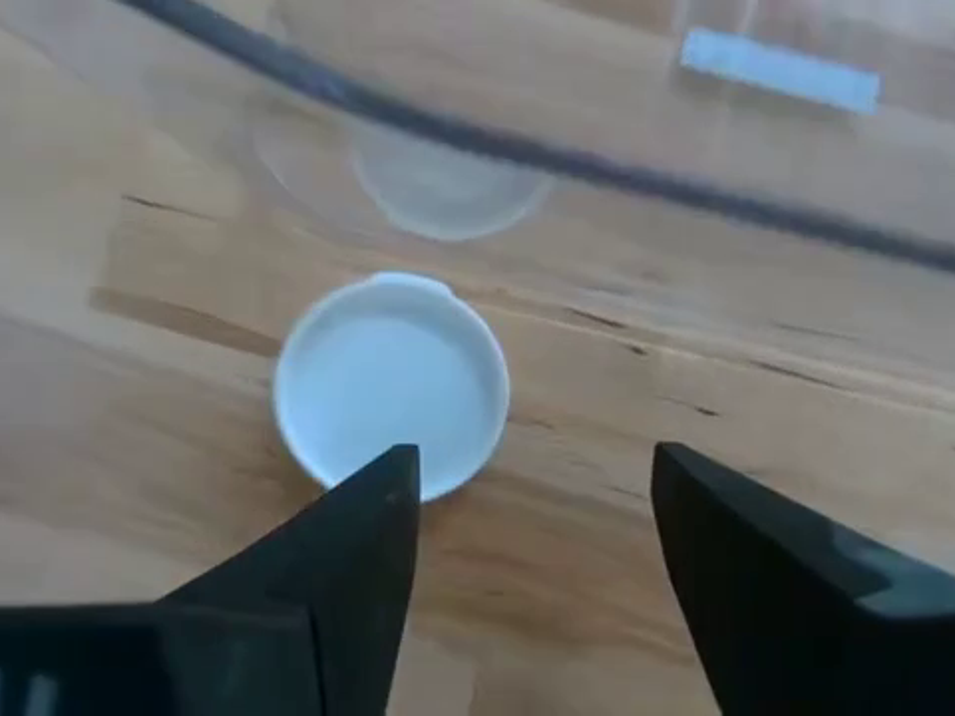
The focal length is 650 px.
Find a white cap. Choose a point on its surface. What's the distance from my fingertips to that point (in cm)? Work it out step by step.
Where the fingertips would meet: pixel (548, 468), depth ≈ 10.9 cm
White cap: pixel (388, 378), depth ≈ 12.4 cm
Ahead = object depth - fingertip depth = 12.4 - 10.9 = 1.5 cm
Right of the fingertips ≈ -2.9 cm
Down from the fingertips ≈ -1.5 cm
Straight-line distance = √(ahead² + right² + down²) = √(1.5² + (-2.9)² + (-1.5)²) = 3.6 cm
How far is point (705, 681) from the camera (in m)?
0.13
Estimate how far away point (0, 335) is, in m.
0.13
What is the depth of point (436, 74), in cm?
13.4
